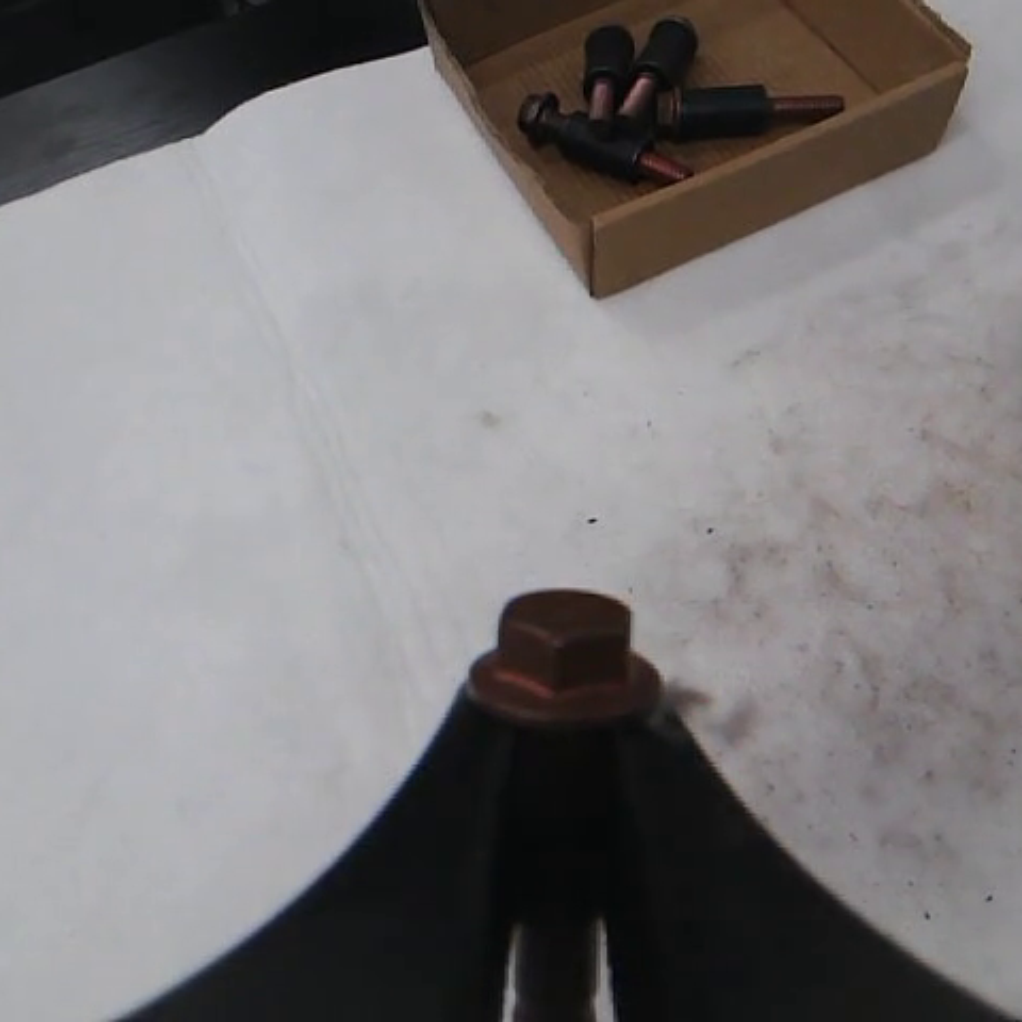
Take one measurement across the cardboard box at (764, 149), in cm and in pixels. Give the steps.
Physical span ~ 16.8 cm
Endpoints: (492, 149), (933, 149)
Span in the image = 933 - 492 = 441 px
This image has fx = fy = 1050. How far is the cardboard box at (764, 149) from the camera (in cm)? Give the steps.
Distance from the camera = focal length * physical span / span in the image = 1050 * 16.8 / 441 = 40.0 cm
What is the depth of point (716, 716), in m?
0.304
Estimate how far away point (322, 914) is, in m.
0.072
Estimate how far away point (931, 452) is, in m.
0.343
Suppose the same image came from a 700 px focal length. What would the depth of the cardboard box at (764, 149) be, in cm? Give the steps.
Distance from the camera = focal length * physical span / span in the image = 700 * 16.8 / 441 = 26.7 cm
